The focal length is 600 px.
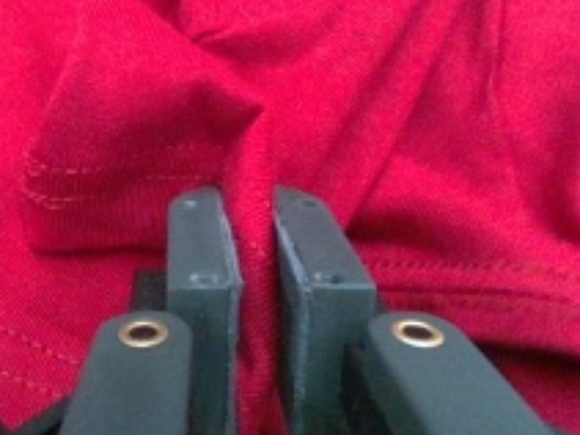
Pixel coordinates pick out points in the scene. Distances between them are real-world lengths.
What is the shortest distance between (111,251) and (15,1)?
76 millimetres

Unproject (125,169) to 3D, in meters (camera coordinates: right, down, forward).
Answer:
(-0.032, -0.009, 0.113)

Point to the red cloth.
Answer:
[460, 81]

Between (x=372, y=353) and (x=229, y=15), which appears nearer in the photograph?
(x=372, y=353)

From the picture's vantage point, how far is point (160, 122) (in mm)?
111

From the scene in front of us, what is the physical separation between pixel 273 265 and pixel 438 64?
0.290 ft

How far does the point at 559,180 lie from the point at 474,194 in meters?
0.020

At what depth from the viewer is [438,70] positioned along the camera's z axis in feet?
0.506

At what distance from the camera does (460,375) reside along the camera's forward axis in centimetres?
6.5

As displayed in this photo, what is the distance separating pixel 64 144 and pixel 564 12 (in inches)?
5.08

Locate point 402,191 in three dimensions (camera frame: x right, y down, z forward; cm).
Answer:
(2.3, -0.6, 13.1)

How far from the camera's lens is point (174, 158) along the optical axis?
0.382ft

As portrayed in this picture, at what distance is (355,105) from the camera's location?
130mm

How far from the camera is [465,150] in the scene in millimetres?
143

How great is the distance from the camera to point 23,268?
11.2 centimetres

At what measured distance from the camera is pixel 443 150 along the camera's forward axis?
0.472ft

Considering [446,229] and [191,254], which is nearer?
[191,254]

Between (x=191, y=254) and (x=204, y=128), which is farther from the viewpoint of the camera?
(x=204, y=128)
